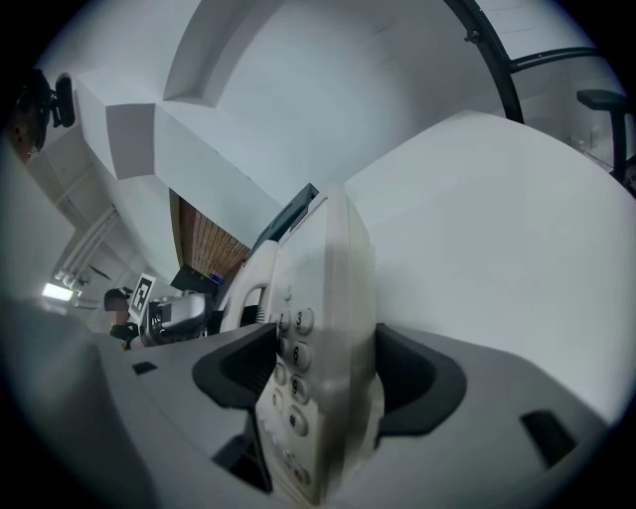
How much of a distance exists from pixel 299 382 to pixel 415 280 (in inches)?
4.70

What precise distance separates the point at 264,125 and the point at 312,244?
1.951ft

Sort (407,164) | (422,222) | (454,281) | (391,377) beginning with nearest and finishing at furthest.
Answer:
(391,377), (454,281), (422,222), (407,164)

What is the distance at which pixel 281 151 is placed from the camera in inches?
20.04

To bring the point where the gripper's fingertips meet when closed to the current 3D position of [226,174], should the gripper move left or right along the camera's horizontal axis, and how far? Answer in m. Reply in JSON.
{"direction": "left", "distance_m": 0.316}

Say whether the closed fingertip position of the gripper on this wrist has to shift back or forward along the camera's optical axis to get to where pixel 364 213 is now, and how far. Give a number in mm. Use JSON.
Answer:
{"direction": "forward", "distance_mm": 135}

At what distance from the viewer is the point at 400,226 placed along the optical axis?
170mm

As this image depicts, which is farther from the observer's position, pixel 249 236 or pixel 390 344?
pixel 249 236

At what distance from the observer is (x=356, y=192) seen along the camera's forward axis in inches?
12.02

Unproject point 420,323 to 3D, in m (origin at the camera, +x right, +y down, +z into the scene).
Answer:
(0.078, 0.057, 0.097)

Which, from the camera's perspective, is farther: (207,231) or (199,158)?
(207,231)

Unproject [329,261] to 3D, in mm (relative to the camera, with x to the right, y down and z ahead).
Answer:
(5, 6, 82)

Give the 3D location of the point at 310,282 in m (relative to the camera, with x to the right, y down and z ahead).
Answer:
(-0.005, 0.019, 0.087)

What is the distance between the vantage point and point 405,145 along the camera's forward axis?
0.876ft

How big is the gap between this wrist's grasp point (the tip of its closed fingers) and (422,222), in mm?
155

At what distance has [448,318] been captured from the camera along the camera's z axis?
0.276ft

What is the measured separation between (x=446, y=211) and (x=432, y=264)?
0.066 meters

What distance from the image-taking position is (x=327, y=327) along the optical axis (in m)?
0.065

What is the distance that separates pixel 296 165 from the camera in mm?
546

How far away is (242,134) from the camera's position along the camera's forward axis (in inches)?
17.91

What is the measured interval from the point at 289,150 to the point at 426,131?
1.493 feet

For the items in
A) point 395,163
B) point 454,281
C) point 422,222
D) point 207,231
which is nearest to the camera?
point 454,281

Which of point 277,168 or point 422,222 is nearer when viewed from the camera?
point 422,222

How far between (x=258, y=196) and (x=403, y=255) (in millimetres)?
496

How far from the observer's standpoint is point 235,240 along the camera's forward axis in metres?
1.091

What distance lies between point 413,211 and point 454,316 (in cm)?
13.0

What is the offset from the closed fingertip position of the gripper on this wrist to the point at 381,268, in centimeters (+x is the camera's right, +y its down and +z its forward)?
(7.4, -3.3, 5.1)
